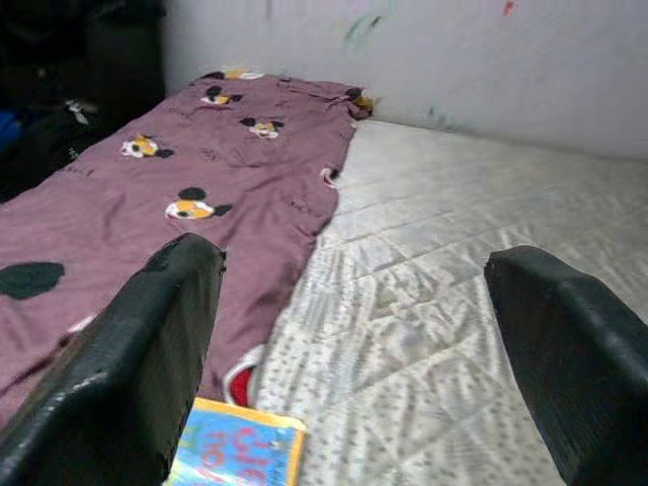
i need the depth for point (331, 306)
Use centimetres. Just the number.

66

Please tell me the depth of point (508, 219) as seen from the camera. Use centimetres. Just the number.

95

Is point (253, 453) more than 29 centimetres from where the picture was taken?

Yes

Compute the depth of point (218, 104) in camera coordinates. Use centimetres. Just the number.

129

